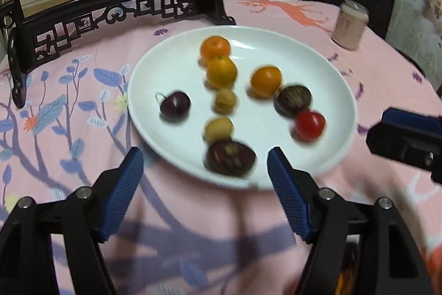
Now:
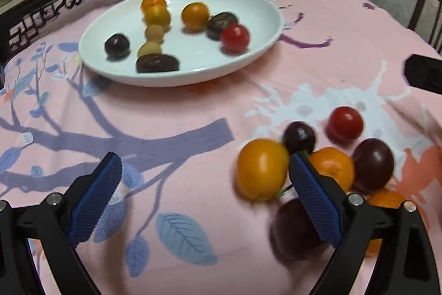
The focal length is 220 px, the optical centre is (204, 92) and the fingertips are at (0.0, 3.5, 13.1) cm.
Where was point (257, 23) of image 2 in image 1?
[329, 103]
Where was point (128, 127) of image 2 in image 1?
[189, 221]
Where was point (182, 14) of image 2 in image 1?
[253, 77]
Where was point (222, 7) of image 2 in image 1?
[293, 74]
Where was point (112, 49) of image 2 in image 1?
[169, 109]
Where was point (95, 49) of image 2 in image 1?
[146, 99]
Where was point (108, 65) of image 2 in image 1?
[162, 130]
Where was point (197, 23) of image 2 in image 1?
[267, 91]
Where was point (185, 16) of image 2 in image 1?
[255, 81]
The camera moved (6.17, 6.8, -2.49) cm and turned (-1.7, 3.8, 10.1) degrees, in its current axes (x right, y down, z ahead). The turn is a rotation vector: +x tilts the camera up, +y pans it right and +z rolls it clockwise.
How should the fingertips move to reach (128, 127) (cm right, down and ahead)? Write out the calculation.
Same point in image 1: (189, 221)
Lens distortion: too large to triangulate
Depth by eye ≈ 18.0 cm
Right of the camera ≈ -6.5 cm
Down from the camera ≈ 3.1 cm
Offset = (right, down, depth) - fingertips = (-6.5, 3.1, 18.0) - (0.0, 3.5, 13.1) = (-6.5, -0.4, 4.9) cm
Between the fingers? no
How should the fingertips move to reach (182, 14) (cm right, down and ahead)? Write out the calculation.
Same point in image 1: (253, 77)
Lens distortion: small
Corrected for the turn = (253, 77) rotated by (1.7, -3.8, -10.1) degrees = (234, 64)
Parallax in x = 234 - 182 = 52 px
Pixels from centre = 234 - 204 = 30 px
Depth = (focal length * move right - pixels from centre * move ahead) / parallax = (220 * 6.17 - 30 * (-2.49)) / 52 = (1357.4 - (-74.7)) / 52 = 1432.1 / 52 = 27.5 cm
Right of the camera ≈ -2.8 cm
Down from the camera ≈ -10.2 cm
Offset = (right, down, depth) - fingertips = (-2.8, -10.2, 27.5) - (0.0, 3.5, 13.1) = (-2.8, -13.7, 14.4) cm
Between the fingers? no
